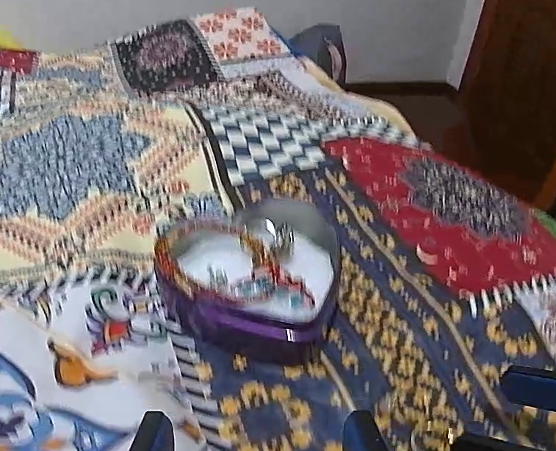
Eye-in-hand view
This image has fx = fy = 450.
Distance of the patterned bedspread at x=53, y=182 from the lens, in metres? Depth: 0.292 metres.
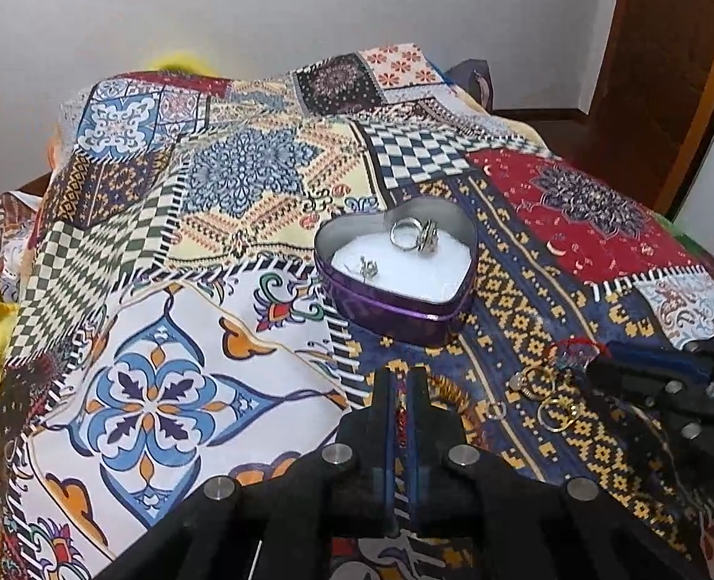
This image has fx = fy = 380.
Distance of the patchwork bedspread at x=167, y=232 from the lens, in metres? Depth: 0.264 metres.
